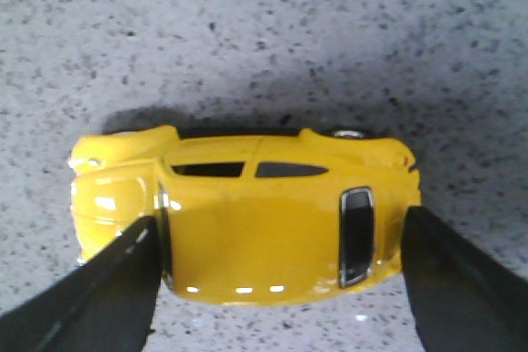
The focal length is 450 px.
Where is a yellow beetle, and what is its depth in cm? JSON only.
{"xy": [270, 219], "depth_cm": 10.7}
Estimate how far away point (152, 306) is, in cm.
10.4
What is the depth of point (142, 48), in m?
0.145
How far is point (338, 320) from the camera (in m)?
0.154
